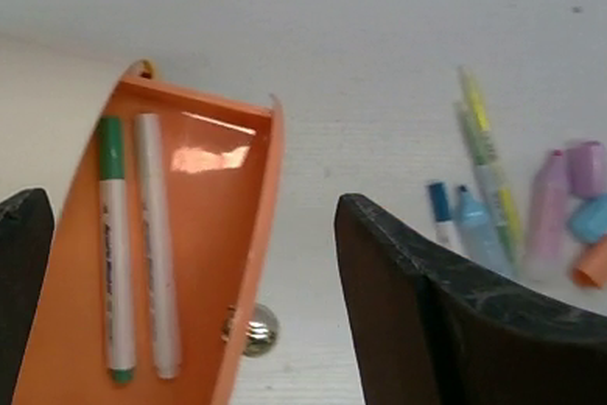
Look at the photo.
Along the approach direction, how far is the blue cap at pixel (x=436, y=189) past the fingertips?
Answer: roughly 0.19 m
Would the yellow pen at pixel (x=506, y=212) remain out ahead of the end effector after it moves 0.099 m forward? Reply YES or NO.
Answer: YES
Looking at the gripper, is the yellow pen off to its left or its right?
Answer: right
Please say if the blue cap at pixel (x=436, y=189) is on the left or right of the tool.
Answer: right
